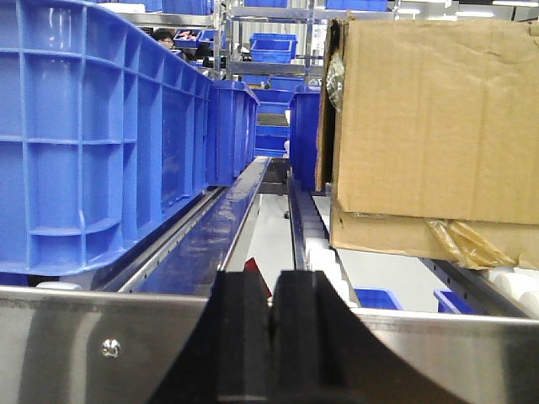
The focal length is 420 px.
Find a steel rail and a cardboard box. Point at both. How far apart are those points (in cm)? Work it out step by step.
Steel rail: at (102, 337), depth ≈ 18.8 cm
Cardboard box: at (429, 127), depth ≈ 33.1 cm
Difference across the image ≈ 23.2 cm
Depth difference = 33.1 - 18.8 = 14.3 cm
Total distance = √(difference across the image² + depth difference²) = √(23.2² + 14.3²) = 27.3 cm
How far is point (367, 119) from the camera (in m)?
0.336
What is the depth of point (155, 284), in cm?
29.4
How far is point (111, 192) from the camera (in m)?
0.282
